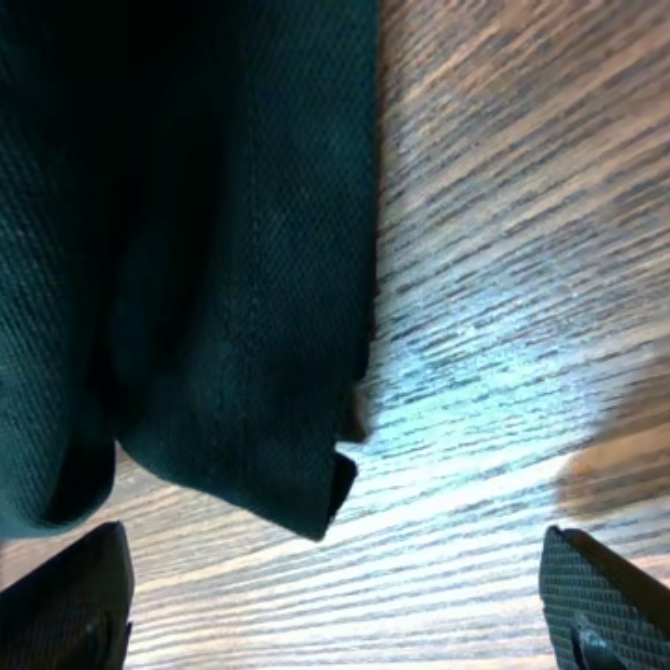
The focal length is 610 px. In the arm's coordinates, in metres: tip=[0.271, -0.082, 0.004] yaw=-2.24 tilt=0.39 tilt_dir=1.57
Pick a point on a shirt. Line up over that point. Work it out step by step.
Shirt: pixel (319, 488)
Spot straight below the gripper: (380, 468)
Gap right in the image ≈ -0.008 m
Gap up in the image ≈ 0.001 m
Image right, in the arm's axes = (cos(yaw), sin(yaw)) = (cos(-2.24), sin(-2.24)) = (-0.620, -0.784)
Image up, in the arm's axes = (-sin(yaw), cos(yaw)) = (0.784, -0.620)
Move = gap right × image right + gap up × image up = -0.008 × (-0.620, -0.784) + 0.001 × (0.784, -0.620) = (0.006, 0.006) m
Target = tip + move = (0.271, -0.082) + (0.006, 0.006) = (0.277, -0.076) m
Length of the move = √(0.006² + 0.006²) = 0.008 m
Lined up to begin with (within 0.02 m)? 0.008 < 0.02, so yes
